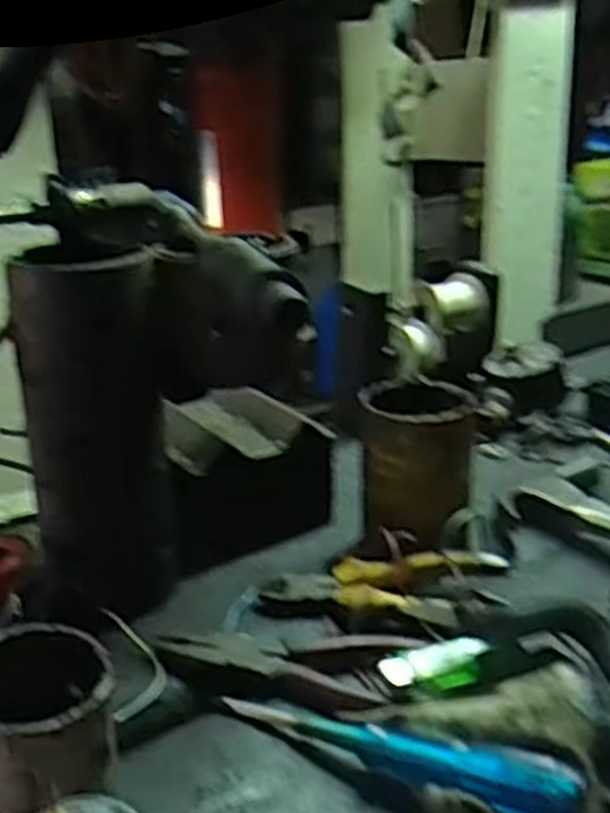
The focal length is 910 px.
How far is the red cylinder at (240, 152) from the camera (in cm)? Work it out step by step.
Opposite edges: (235, 62), (241, 230)
True size ≈ 19.3 cm
Size in the image = √((241 - 235)² + (230 - 62)²) = 168 px
Depth = focal length · true size / size in the image = 910 · 19.3 / 168 = 104.5 cm
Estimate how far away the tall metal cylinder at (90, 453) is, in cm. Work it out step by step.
Opposite edges: (71, 251), (93, 603)
True size ≈ 22.4 cm
Size in the image = √((93 - 71)² + (603 - 251)²) = 353 px
Depth = focal length · true size / size in the image = 910 · 22.4 / 353 = 57.7 cm
